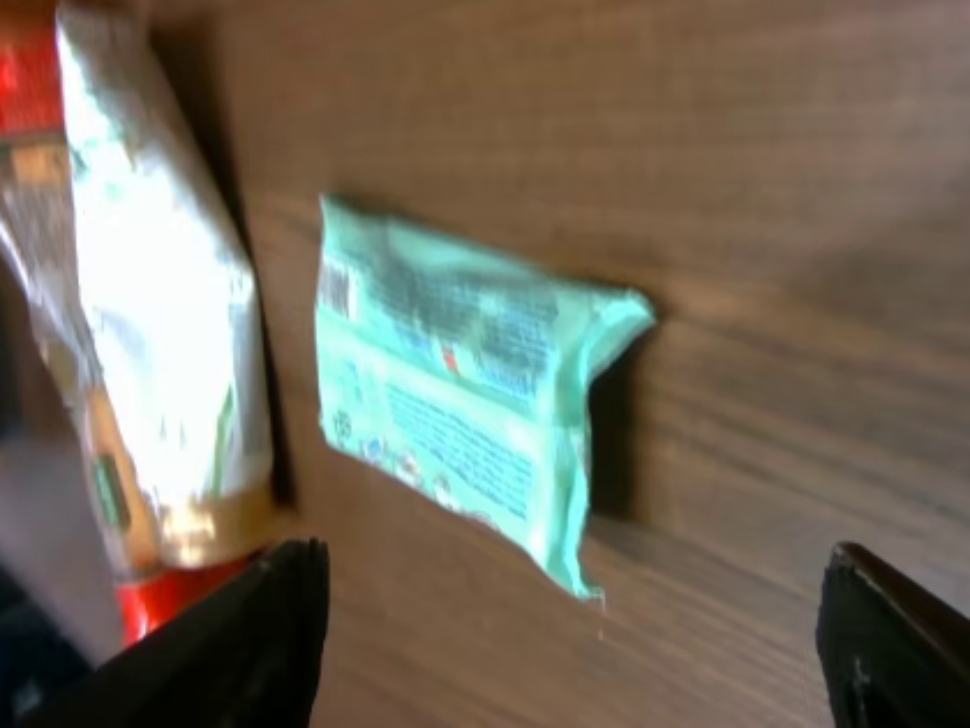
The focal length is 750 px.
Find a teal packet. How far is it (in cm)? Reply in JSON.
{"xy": [467, 343], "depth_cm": 19.0}
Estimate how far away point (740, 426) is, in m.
0.175
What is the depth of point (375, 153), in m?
0.233
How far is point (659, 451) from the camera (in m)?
0.192
